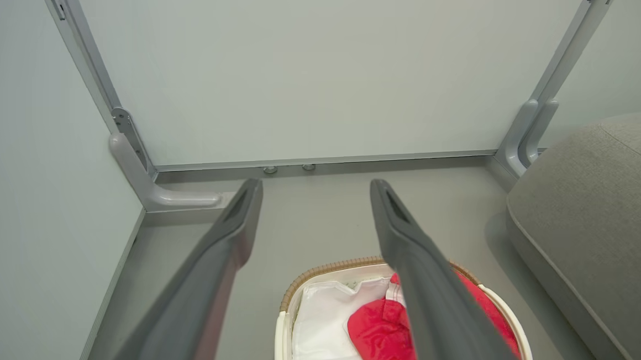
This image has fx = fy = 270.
<question>How much more distant from the viewpoint is the spot at pixel (472, 239) than the spot at pixel (535, 180)? Answer in cm. Tell me briefly.</question>
<answer>13.5 cm, approximately.</answer>
<question>How far does the camera sit from the spot at pixel (451, 295)? Answer in cm. Tell me briefly.</question>
<answer>It's about 6.4 cm away.</answer>
<question>what is distance of the spot at pixel (456, 81) to the camera
Answer in cm. Tell me briefly.</question>
<answer>Around 60.7 cm.</answer>
